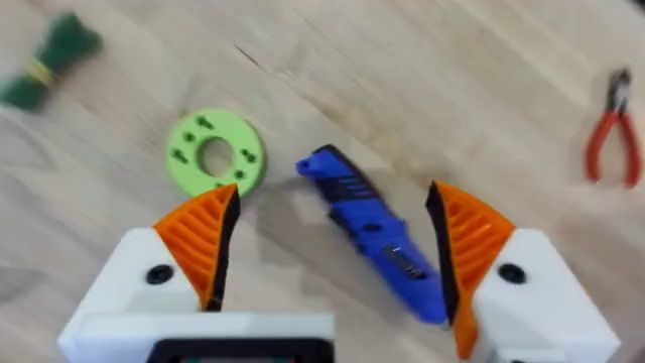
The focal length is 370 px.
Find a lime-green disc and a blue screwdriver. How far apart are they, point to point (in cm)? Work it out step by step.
Lime-green disc: pixel (215, 152), depth ~ 36.6 cm
Blue screwdriver: pixel (378, 242), depth ~ 34.4 cm
Difference across the image ~ 18.0 cm
Depth difference = 36.6 - 34.4 = 2.2 cm
Distance = sqrt(difference across the image**2 + depth difference**2) = sqrt(18.0**2 + 2.2**2) = 18.1 cm
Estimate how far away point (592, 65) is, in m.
0.409
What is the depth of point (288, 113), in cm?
37.6
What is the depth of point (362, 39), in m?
0.383
